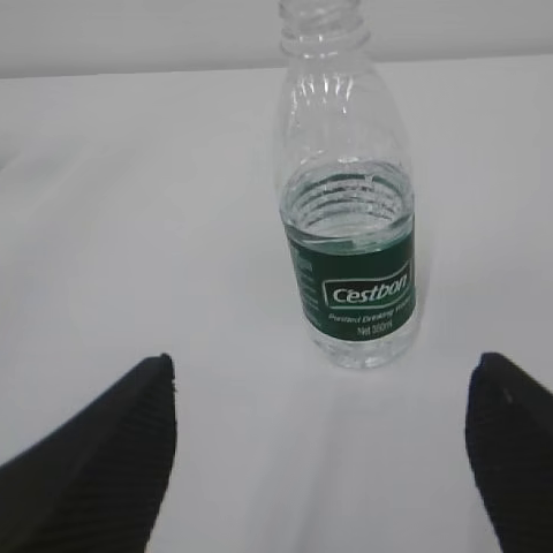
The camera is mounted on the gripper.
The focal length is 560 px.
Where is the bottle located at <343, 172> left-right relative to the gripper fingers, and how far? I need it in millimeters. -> right by 13 mm
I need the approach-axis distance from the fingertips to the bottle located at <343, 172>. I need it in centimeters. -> approx. 11.6 cm
